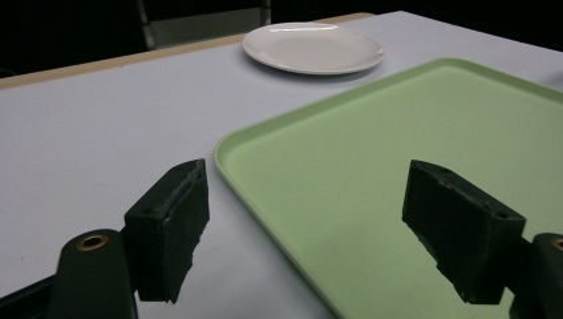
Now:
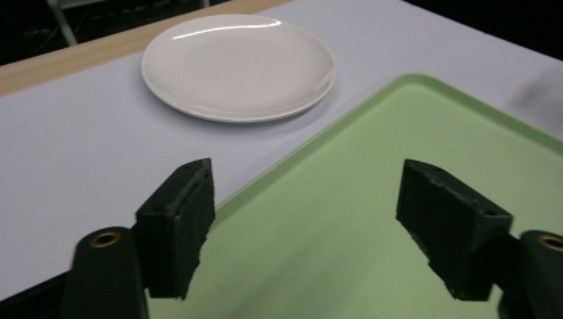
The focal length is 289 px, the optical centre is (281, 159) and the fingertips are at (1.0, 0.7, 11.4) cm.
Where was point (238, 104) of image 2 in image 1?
[310, 68]
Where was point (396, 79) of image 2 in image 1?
[435, 59]
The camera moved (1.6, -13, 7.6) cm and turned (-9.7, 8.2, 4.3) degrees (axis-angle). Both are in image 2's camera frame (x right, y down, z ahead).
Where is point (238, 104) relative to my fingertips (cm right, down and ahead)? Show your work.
In image 1: (310, 68)
Lens distortion: small
With the camera's turn undone = (310, 68) rotated by (9.7, -8.2, -4.3) degrees = (260, 10)
Parallax in y = 10 - 104 = -94 px
Pixels from centre = 10 - 159 = -149 px
Depth = (focal length × move down - pixels from centre × move ahead) / parallax = (289 × (-13) - (-149) × 7.6) / (-94) = (-3757 - (-1132.4)) / (-94) = -2624.6 / (-94) = 27.9 cm
Right of the camera = (x - centre x) × depth / focal length = (238 - 281) × 27.9 / 289 = -4.2 cm
Down from the camera = (y - centre y) × depth / focal length = (104 - 159) × 27.9 / 289 = -5.3 cm
Offset = (right, down, depth) - fingertips = (-4.2, -5.3, 27.9) - (1.0, 0.7, 11.4) = (-5.2, -6.0, 16.5) cm
Between the fingers? no
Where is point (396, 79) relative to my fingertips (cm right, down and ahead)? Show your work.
In image 1: (435, 59)
Lens distortion: small
With the camera's turn undone = (435, 59) rotated by (9.7, -8.2, -4.3) degrees = (385, -1)
Parallax in y = -1 - 79 = -80 px
Pixels from centre = -1 - 159 = -160 px
Depth = (focal length × move down - pixels from centre × move ahead) / parallax = (289 × (-13) - (-160) × 7.6) / (-80) = (-3757 - (-1216)) / (-80) = -2541 / (-80) = 31.8 cm
Right of the camera = (x - centre x) × depth / focal length = (396 - 281) × 31.8 / 289 = 12.7 cm
Down from the camera = (y - centre y) × depth / focal length = (79 - 159) × 31.8 / 289 = -8.8 cm
Offset = (right, down, depth) - fingertips = (12.7, -8.8, 31.8) - (1.0, 0.7, 11.4) = (11.7, -9.5, 20.4) cm
Between the fingers? no
